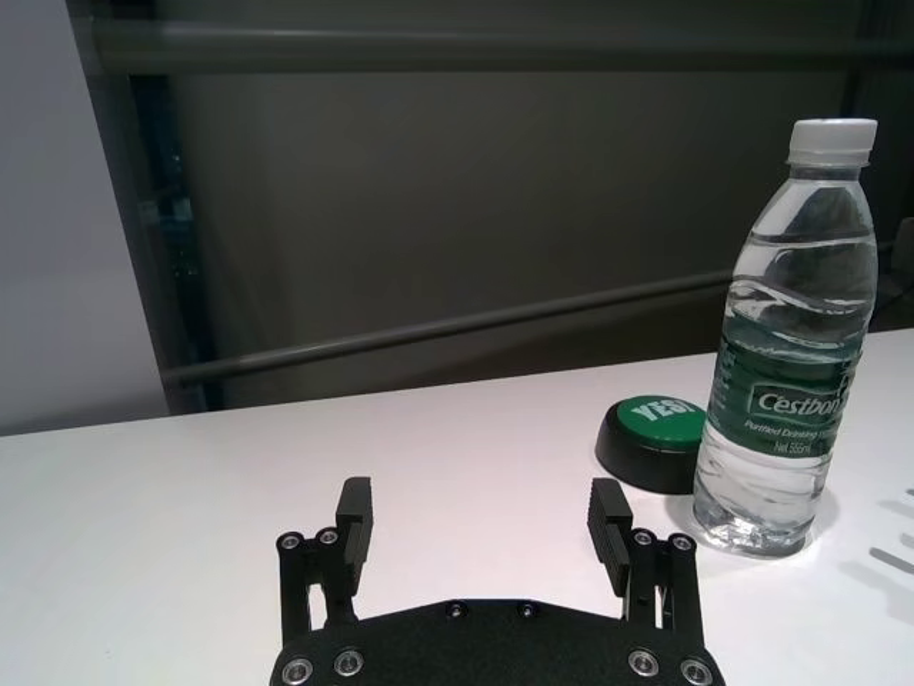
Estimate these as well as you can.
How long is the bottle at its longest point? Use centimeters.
22.4
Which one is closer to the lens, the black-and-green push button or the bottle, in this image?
bottle
